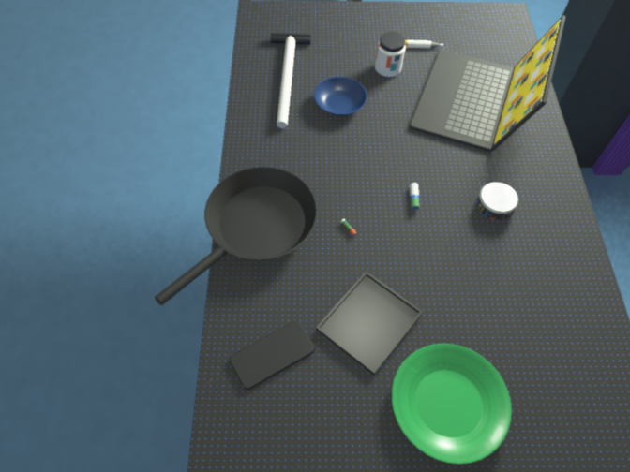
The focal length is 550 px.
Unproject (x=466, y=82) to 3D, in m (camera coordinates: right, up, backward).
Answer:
(0.393, 0.397, -1.416)

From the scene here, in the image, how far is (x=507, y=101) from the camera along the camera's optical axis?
53.43 inches

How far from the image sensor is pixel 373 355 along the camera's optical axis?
40.95 inches

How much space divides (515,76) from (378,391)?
894 mm

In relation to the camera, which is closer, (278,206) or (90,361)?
(278,206)

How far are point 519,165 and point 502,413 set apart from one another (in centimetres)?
59.9

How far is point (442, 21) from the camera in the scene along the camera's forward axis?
5.134 ft

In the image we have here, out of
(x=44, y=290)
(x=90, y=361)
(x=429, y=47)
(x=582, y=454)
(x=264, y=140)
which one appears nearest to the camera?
(x=582, y=454)

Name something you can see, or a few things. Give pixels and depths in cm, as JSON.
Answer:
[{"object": "plate", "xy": [451, 403], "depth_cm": 99.4}, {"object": "hammer", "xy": [287, 69], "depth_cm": 141.4}, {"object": "pan", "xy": [253, 219], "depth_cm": 119.6}, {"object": "phone", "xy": [272, 355], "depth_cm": 103.2}]

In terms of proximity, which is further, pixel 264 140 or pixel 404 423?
pixel 264 140

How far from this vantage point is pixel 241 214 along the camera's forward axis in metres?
1.202

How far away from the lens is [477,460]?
0.924 meters

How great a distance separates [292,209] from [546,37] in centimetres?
74.9

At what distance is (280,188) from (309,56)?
453 mm

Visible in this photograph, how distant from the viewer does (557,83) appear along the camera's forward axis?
6.749 feet

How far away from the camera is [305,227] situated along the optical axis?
1.183 meters

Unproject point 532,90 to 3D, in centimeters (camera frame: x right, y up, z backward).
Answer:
(49.0, 32.9, -123.4)

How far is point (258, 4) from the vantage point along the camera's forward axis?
1.593 meters
